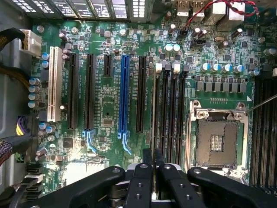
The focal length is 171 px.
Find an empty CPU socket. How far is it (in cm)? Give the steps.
Location: (217, 140)
Endpoints: (215, 167), (217, 120)
Size in the image = √((217 - 215)² + (167 - 120)²) = 47 px
True size ≈ 5.7 cm
Depth = focal length × true size / size in the image = 171 × 5.7 / 47 = 20.7 cm
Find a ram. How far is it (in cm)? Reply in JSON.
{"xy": [155, 113], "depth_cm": 20.4}
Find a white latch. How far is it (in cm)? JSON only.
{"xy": [158, 67], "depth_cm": 18.7}
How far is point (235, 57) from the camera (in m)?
0.206
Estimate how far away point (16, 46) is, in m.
0.183
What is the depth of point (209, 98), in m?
0.207
